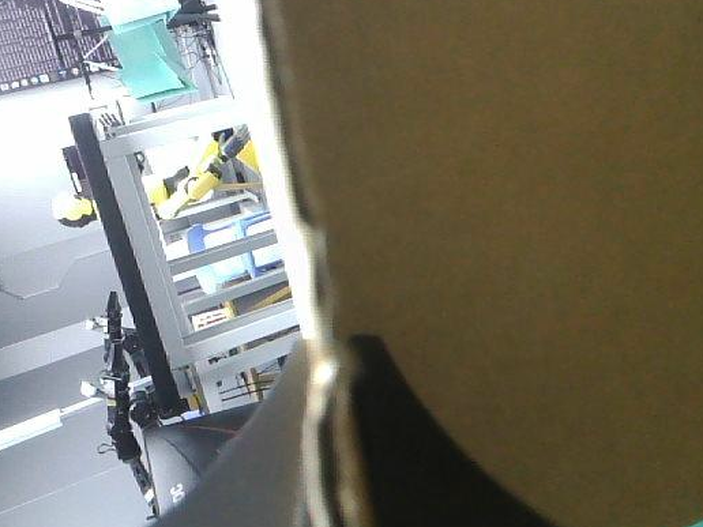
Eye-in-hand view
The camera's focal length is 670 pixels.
1. camera to the spot at pixel x=473, y=335 distance pls
0.12 metres
2. Which sits closer to the camera, the spot at pixel x=23, y=335 or the spot at pixel x=176, y=520, in this frame?
the spot at pixel x=176, y=520
3. The spot at pixel x=158, y=317 further away than the spot at pixel x=59, y=353? Return a boolean.
false
4. What's the distance from my viewpoint to the spot at pixel x=169, y=452?
1.63 metres
5. What's the z-distance of the spot at pixel x=2, y=45 from the camera?
4.50 metres
